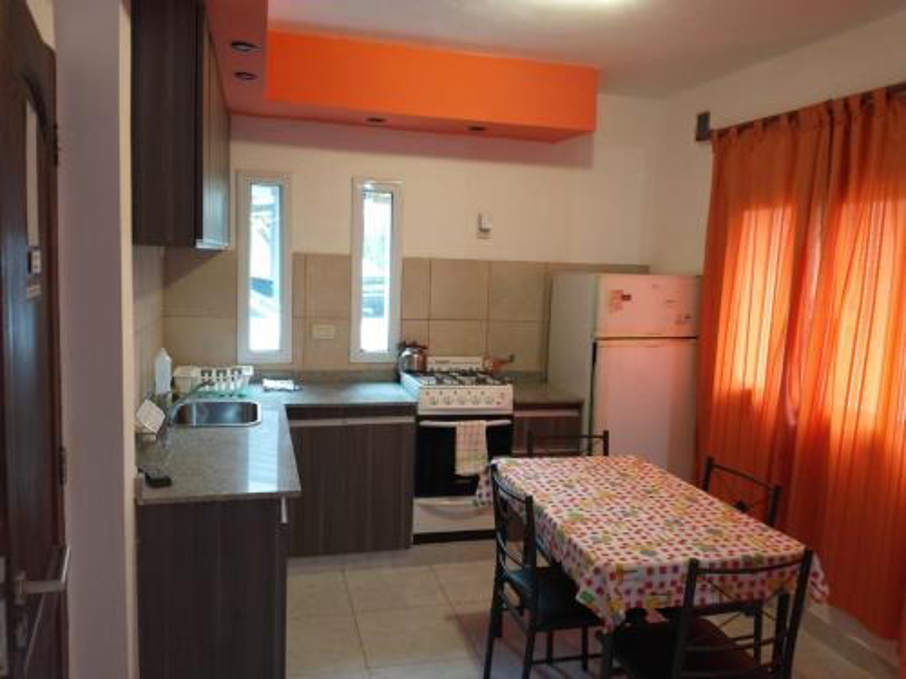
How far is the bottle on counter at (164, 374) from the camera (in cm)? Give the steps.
Edges: (163, 348), (163, 395)
Real size ≈ 22.2 cm
Size in pixels = 395 - 348 = 47 px
Focal length ≈ 690 px
Depth = focal length · real size / size in pixels = 690 · 22.2 / 47 = 325.9 cm
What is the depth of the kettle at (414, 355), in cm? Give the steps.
Edges: (412, 341), (412, 373)
Real size ≈ 18.4 cm
Size in pixels = 373 - 341 = 32 px
Depth = focal length · real size / size in pixels = 690 · 18.4 / 32 = 396.7 cm
